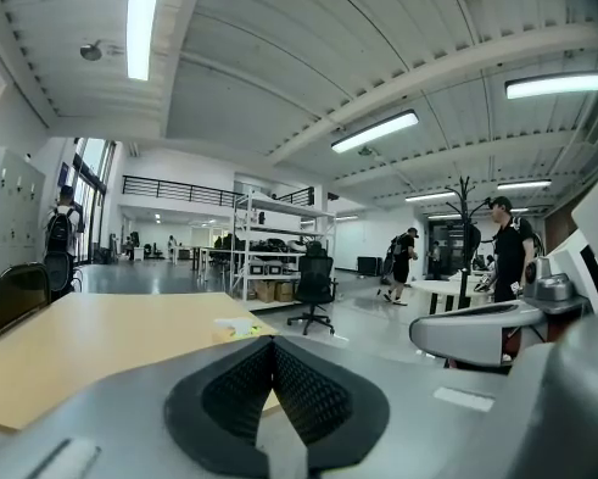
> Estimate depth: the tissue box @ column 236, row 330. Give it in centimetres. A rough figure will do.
Estimated at 44 centimetres.
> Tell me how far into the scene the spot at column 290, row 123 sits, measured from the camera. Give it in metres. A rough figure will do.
Depth: 2.45 metres.
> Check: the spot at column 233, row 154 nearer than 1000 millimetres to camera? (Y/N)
N
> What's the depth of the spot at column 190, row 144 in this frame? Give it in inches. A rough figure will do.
It's about 95 inches away.
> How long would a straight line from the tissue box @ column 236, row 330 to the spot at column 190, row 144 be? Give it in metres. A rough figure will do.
They're about 3.04 metres apart.
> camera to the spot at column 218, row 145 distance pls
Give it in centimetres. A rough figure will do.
It's about 272 centimetres away.
